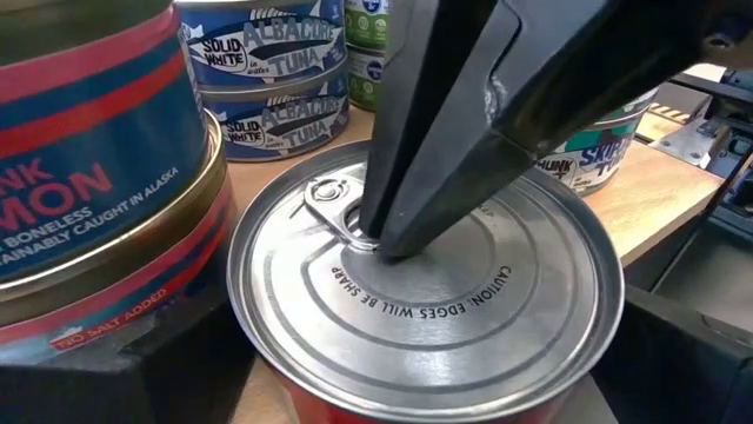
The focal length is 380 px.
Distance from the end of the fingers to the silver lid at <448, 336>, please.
40 mm
